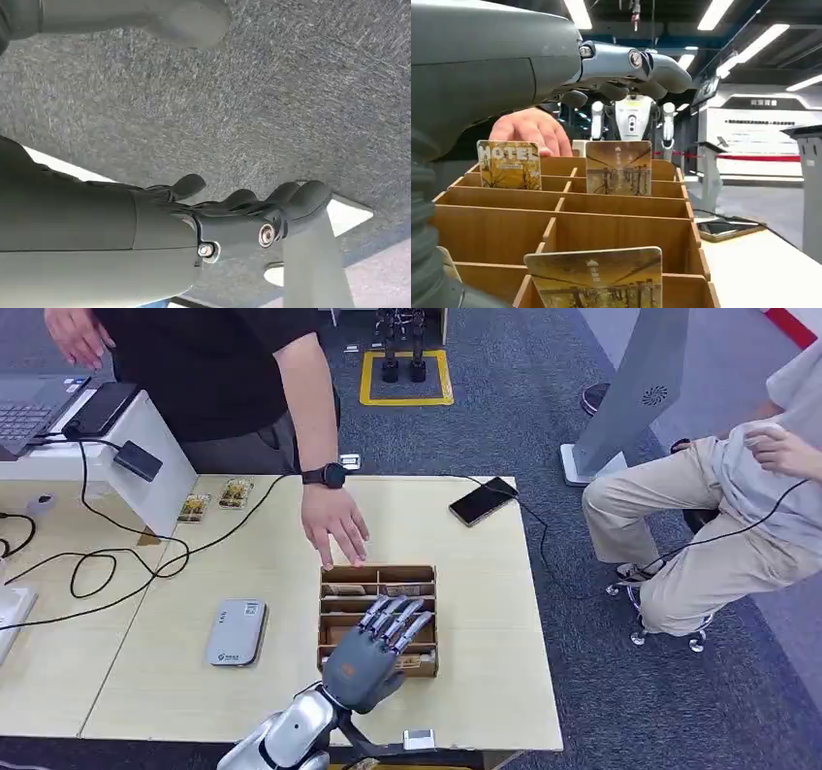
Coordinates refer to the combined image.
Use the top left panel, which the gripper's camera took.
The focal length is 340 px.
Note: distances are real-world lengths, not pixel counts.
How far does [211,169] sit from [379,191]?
22.85 inches

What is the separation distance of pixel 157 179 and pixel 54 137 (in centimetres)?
39.8

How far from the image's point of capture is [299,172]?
3.633ft

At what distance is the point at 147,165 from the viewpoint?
1.28 m

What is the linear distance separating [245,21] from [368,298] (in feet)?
5.65

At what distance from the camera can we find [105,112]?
111.0 centimetres

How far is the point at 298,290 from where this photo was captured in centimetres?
105.6

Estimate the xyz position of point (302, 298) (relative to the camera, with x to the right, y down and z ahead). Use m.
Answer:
(0.302, 0.446, 1.019)

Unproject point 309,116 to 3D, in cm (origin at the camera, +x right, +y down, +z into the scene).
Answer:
(28.9, -10.4, 91.5)

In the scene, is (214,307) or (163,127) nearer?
(163,127)

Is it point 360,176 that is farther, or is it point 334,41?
point 360,176

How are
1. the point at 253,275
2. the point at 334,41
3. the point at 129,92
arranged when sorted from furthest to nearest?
the point at 253,275 > the point at 129,92 > the point at 334,41

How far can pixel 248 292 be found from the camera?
2194mm

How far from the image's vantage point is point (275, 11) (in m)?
0.71

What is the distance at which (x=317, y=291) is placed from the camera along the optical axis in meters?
1.00

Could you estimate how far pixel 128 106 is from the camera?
1.06 metres

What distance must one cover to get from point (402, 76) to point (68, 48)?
33.76 inches
